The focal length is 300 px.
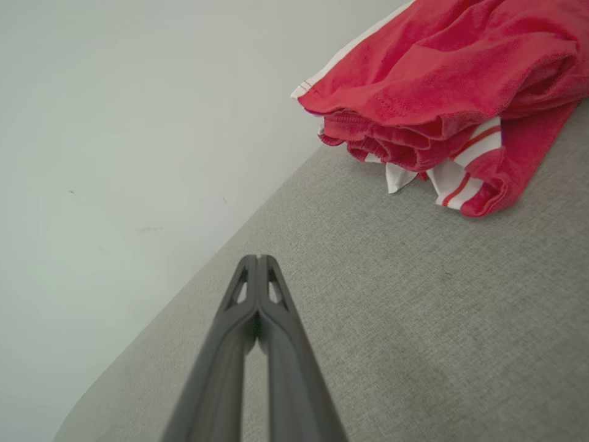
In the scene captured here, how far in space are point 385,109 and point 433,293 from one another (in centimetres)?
10.8

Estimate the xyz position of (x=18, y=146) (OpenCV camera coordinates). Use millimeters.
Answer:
(-331, -90, 324)

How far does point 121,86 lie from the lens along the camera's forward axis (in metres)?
0.35

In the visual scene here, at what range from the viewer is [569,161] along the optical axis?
177 mm

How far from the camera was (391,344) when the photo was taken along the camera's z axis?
0.602 ft

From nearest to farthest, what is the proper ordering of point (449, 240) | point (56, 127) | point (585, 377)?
point (585, 377)
point (449, 240)
point (56, 127)

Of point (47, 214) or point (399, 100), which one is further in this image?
point (47, 214)

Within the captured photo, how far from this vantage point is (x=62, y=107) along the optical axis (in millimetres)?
330

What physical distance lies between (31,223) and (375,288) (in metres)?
0.41

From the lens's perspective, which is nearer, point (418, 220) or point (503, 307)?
point (503, 307)

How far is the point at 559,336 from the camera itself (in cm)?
14.0

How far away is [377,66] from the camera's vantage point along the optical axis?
0.20 m

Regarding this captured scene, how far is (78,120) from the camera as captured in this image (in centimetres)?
33.7

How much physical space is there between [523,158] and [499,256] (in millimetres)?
57

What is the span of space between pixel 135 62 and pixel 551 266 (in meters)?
0.43

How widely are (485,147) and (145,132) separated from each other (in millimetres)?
359

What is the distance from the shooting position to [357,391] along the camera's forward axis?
0.589 ft

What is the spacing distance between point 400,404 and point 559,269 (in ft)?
0.33

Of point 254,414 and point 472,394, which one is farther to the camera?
point 254,414

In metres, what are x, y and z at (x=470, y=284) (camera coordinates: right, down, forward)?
(0.095, 0.035, 0.176)

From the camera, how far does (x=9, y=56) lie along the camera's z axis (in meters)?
0.32

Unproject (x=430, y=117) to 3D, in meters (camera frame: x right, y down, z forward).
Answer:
(0.060, -0.046, 0.142)

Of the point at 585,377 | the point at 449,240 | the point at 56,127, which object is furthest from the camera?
the point at 56,127
